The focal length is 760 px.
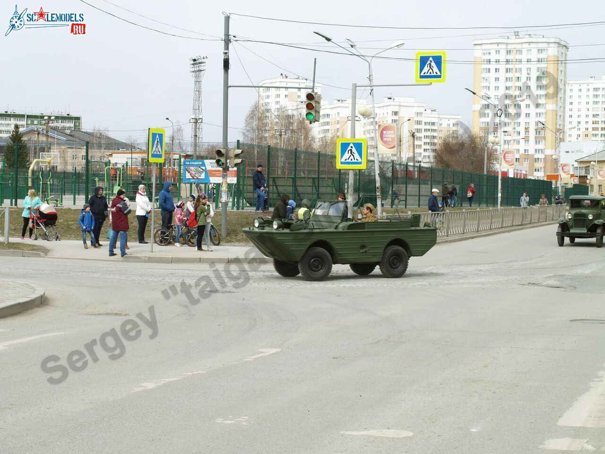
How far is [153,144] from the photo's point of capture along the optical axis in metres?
20.4

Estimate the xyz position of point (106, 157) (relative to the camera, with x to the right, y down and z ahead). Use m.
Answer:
(-11.88, -4.23, 45.91)

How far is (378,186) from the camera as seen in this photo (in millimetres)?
31188

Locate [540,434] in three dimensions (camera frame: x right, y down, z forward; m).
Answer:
(1.70, 1.48, 5.41)

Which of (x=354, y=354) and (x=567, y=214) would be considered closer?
(x=354, y=354)

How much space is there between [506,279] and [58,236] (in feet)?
48.4

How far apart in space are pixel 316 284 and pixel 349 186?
10486mm

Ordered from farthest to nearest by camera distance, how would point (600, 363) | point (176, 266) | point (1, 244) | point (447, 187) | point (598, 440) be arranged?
point (447, 187), point (1, 244), point (176, 266), point (600, 363), point (598, 440)

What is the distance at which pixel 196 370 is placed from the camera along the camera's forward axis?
743cm

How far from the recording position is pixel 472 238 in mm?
31312

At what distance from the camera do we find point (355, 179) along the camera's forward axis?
134 feet

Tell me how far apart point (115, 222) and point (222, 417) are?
15.3 metres

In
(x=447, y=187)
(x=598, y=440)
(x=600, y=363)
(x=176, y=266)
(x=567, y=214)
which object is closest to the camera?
(x=598, y=440)

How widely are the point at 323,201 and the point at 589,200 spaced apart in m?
14.7

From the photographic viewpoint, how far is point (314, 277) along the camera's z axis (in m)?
16.0

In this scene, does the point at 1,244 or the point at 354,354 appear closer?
the point at 354,354

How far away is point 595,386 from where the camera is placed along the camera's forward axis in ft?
22.8

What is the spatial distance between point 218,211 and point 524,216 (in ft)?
60.3

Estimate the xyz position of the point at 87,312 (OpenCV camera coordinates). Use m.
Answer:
(-3.21, 1.28, 11.30)

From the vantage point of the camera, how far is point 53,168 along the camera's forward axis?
131 feet

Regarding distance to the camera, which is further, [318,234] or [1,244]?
[1,244]

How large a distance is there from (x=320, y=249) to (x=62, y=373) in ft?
30.1

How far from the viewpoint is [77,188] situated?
36.0 metres
